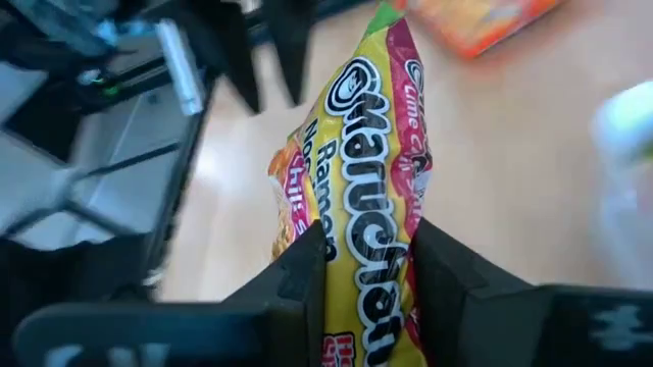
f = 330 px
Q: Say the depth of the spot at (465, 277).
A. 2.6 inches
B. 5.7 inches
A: A
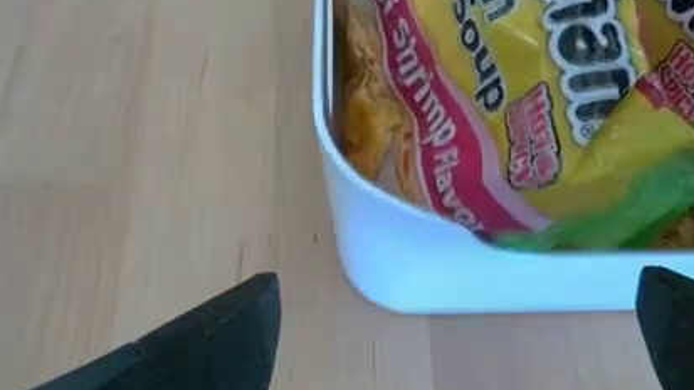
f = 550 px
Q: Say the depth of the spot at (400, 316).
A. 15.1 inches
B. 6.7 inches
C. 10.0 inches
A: B
